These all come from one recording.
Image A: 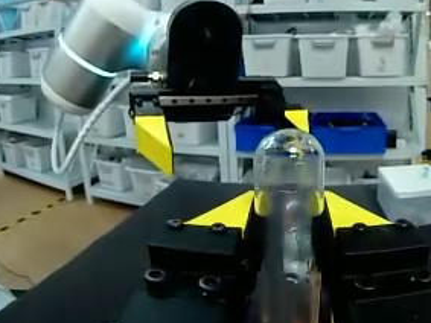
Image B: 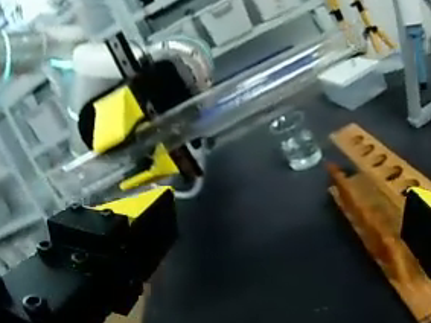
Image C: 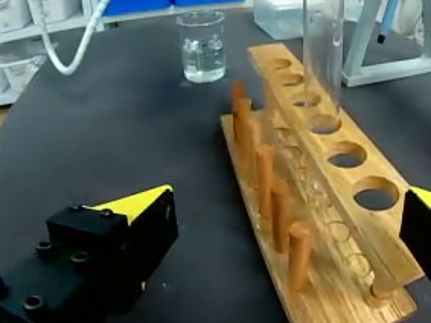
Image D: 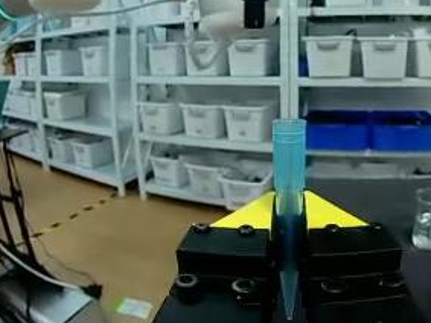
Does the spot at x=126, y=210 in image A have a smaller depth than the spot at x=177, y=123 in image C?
no
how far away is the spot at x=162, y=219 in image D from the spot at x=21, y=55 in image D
2.54 m
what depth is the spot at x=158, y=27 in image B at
2.18 m
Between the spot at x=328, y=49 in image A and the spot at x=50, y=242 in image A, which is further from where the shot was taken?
the spot at x=50, y=242 in image A
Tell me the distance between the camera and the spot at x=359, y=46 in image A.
1.47 m
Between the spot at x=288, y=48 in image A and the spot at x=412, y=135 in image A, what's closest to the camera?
the spot at x=288, y=48 in image A
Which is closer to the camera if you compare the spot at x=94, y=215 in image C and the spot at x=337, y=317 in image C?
the spot at x=94, y=215 in image C
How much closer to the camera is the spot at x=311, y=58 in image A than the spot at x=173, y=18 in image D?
0.52 m
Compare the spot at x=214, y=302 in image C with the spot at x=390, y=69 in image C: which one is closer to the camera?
the spot at x=214, y=302 in image C
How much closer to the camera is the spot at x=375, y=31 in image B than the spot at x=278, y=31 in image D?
0.35 m
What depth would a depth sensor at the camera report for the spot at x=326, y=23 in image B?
2.13 m
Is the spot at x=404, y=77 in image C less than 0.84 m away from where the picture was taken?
yes
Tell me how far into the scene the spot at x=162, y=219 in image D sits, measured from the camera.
2.23 m
